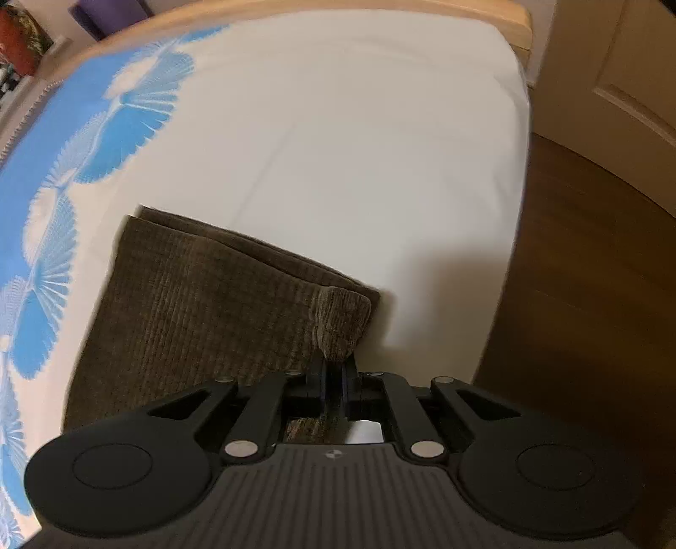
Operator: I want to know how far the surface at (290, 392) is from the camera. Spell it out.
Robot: ninety-three millimetres
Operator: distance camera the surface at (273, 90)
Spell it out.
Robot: two hundred sixty-five millimetres
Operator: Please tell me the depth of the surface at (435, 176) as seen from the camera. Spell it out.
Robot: two hundred six millimetres
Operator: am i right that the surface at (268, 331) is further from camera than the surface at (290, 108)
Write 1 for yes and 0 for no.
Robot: 0
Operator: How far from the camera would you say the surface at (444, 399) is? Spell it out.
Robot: eighty millimetres
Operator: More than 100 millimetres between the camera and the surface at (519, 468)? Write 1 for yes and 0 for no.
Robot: 0
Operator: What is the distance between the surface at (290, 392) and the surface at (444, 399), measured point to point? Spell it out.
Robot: forty-six millimetres
